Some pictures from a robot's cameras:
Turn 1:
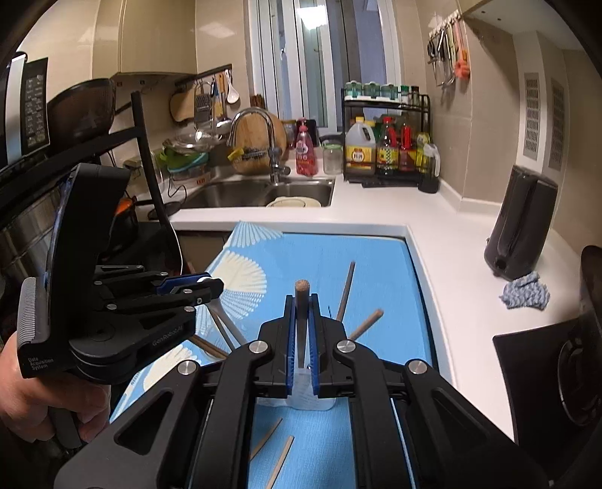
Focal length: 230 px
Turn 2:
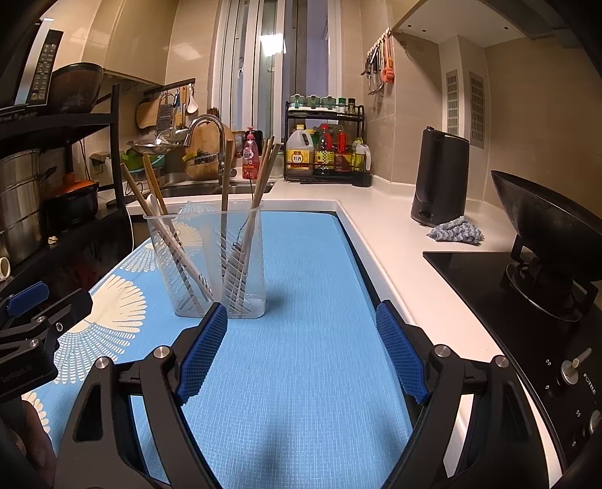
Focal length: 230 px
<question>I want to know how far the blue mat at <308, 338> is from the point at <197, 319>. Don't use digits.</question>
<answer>sixteen centimetres</answer>
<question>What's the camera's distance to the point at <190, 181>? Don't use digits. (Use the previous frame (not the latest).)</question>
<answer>one hundred eight centimetres</answer>
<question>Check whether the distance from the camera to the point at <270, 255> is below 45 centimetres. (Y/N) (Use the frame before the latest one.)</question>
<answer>N</answer>
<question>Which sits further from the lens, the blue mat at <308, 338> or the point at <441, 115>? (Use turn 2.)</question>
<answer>the point at <441, 115></answer>
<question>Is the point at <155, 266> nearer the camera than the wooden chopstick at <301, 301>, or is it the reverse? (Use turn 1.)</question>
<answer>the wooden chopstick at <301, 301></answer>
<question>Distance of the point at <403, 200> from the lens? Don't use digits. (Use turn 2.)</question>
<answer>seventy-eight centimetres</answer>
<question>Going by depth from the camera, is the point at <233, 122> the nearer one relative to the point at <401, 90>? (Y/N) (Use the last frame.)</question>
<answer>N</answer>
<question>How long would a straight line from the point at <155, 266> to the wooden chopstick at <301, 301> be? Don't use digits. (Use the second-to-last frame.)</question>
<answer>ninety-two centimetres</answer>
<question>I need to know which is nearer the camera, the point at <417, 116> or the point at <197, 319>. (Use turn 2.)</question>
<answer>the point at <197, 319></answer>
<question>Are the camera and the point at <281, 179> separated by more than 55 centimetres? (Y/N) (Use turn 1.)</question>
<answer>Y</answer>
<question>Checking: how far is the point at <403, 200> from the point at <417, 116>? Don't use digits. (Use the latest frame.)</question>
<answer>thirty-five centimetres</answer>
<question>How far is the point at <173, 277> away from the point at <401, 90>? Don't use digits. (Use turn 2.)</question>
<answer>ninety-two centimetres</answer>
